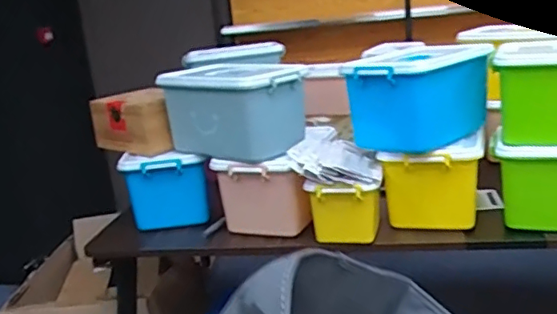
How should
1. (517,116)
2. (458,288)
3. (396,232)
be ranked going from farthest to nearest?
(458,288), (396,232), (517,116)

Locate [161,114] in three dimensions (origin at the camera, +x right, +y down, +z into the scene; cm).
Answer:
(-35.3, -12.7, 172.3)

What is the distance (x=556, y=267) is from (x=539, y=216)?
1.03 m

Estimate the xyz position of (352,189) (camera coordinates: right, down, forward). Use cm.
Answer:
(18.7, 8.2, 144.6)

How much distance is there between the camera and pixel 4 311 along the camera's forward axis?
2040 mm

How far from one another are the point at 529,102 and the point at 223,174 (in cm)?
82.4

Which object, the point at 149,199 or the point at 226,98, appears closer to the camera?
the point at 226,98

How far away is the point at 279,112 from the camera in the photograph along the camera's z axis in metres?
1.53

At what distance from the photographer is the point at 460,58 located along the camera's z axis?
57.71 inches

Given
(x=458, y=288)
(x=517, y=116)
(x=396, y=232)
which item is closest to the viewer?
(x=517, y=116)

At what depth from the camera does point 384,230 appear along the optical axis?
1.61 metres

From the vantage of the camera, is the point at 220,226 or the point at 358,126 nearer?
the point at 358,126

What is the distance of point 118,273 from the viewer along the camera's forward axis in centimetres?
220.9

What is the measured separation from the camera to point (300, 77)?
155.2 centimetres

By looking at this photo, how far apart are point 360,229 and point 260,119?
1.295 feet

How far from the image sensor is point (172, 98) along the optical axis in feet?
5.46

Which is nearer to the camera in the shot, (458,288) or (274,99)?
(274,99)

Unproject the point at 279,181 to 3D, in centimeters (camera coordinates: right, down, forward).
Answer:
(0.3, 6.7, 157.2)

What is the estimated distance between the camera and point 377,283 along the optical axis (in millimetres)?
630

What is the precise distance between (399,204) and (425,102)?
0.31 m

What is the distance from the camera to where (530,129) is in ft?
4.68

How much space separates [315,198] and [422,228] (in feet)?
1.05

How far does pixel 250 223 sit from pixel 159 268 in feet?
2.24
